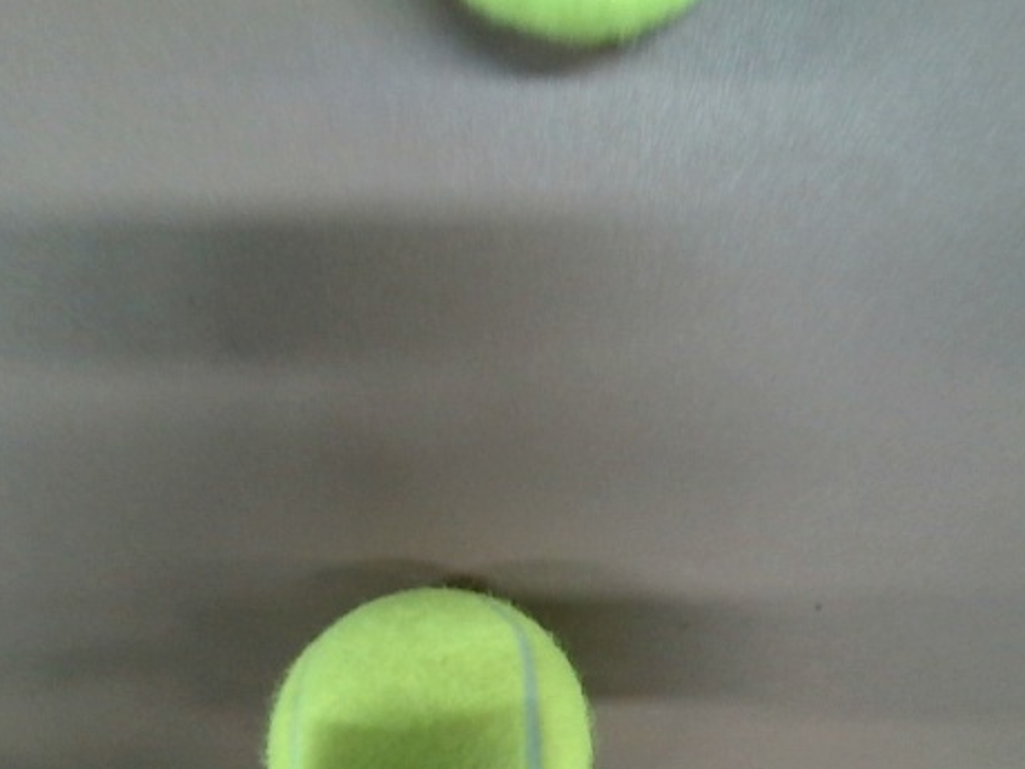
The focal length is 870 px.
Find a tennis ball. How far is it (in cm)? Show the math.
Position in the image: (428, 725)
Opposite edges: (268, 750), (591, 750)
Size in the image = 591 - 268 = 323 px
Real size: about 6.3 cm
Distance = focal length * real size / size in the image = 870 * 6.3 / 323 = 17.0 cm
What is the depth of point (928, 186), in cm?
17.4
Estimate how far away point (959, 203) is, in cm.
17.5
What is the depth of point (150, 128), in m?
0.172
